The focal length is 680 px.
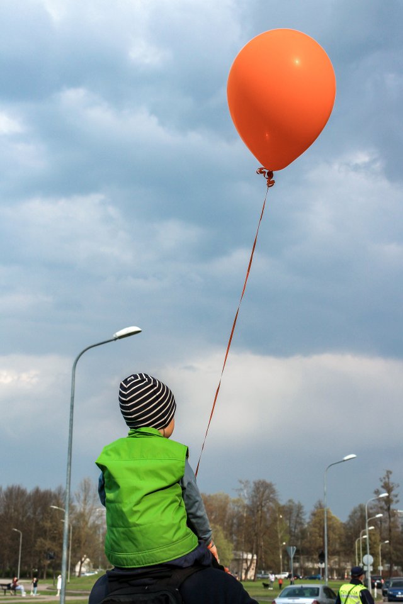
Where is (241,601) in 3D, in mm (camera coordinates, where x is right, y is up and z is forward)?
(124, -925, 2104)

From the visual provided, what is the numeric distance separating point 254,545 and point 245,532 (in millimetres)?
1723

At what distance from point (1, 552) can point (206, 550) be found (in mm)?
84750

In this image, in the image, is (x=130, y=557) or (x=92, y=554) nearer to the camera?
(x=130, y=557)

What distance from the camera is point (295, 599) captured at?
16250 millimetres

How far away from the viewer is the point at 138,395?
2414 mm

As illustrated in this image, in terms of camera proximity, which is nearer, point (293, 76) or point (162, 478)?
point (162, 478)

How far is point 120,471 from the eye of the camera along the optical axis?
7.36 feet

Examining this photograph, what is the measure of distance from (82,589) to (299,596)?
36.3m

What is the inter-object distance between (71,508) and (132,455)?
73.5 metres

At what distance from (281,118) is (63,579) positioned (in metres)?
13.7

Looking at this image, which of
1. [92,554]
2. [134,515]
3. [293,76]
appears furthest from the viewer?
[92,554]

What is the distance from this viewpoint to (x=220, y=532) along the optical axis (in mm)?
72312

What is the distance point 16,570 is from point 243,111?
84.5 meters

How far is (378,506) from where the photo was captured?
2921 inches

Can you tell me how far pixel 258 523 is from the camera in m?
72.4

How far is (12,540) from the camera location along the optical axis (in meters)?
78.8

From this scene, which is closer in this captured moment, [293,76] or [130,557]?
[130,557]

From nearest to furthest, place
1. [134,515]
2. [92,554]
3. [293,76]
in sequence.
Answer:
[134,515]
[293,76]
[92,554]

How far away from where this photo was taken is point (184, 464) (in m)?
2.24

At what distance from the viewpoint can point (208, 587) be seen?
211 centimetres

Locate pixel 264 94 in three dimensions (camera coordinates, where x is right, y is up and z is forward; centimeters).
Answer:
(45, 148, 486)

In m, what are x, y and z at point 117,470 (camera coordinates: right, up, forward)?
(-0.28, -0.56, 2.25)
